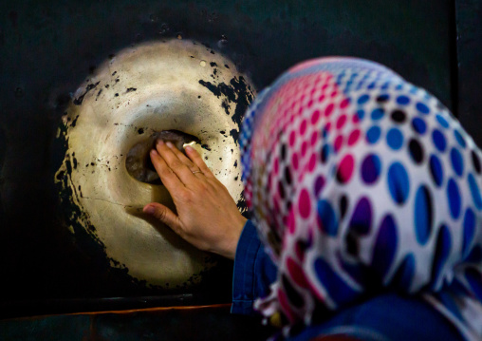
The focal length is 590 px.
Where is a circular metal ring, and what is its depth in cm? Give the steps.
Position in the image: (131, 122)
Endpoints: (118, 266), (178, 40)
Span in the image = sqrt((178 - 118)**2 + (266 - 40)**2) = 234 px
True span ~ 29.7 cm
Distance = focal length * true span / span in the image = 590 * 29.7 / 234 = 74.9 cm
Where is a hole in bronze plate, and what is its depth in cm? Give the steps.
Position in the image: (143, 159)
Endpoints: (129, 173), (183, 132)
Span in the image = sqrt((183 - 129)**2 + (173 - 132)**2) = 68 px
True span ~ 8.8 cm
Distance = focal length * true span / span in the image = 590 * 8.8 / 68 = 76.4 cm
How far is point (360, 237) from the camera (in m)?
0.42
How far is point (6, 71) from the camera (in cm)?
71.7
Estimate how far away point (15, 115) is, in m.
0.72
